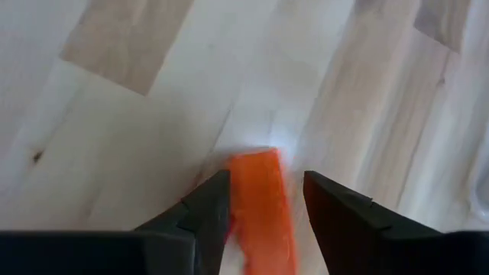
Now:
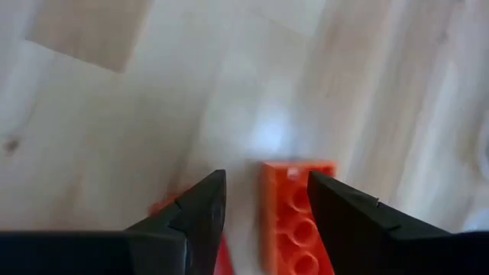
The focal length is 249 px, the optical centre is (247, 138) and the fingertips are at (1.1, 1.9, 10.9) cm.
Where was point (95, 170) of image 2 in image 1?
[113, 181]
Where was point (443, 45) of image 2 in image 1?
[440, 88]
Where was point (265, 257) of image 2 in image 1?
out of view
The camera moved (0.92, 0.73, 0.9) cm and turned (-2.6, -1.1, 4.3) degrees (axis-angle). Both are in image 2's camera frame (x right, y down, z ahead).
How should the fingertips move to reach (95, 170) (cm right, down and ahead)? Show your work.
In image 1: (113, 181)
Lens distortion: small
With the camera's turn undone = (113, 181) rotated by (2.6, 1.1, -4.3) degrees = (123, 179)
Disparity in x = 123 - 95 = 28 px
Pixels from centre = 123 - 247 = -124 px
Depth = (focal length × move right - pixels from centre × move ahead) / disparity = (249 × 0.92 - (-124) × 0.9) / 28 = (229.08 - (-111.6)) / 28 = 340.68 / 28 = 12.2 cm
Right of the camera ≈ -7.6 cm
Down from the camera ≈ 1.6 cm
From the fingertips = (right, down, depth) - fingertips = (-7.6, 1.6, 12.2) - (1.1, 1.9, 10.9) = (-8.7, -0.3, 1.3) cm
Between the fingers? no
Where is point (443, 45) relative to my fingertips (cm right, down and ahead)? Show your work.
In image 1: (440, 88)
Lens distortion: small, but there's too little parallax to triangulate reliably
Estimated depth ≈ 15.5 cm
Right of the camera ≈ 12.4 cm
Down from the camera ≈ -5.9 cm
From the fingertips = (right, down, depth) - fingertips = (12.4, -5.9, 15.5) - (1.1, 1.9, 10.9) = (11.3, -7.8, 4.6) cm
Between the fingers? no
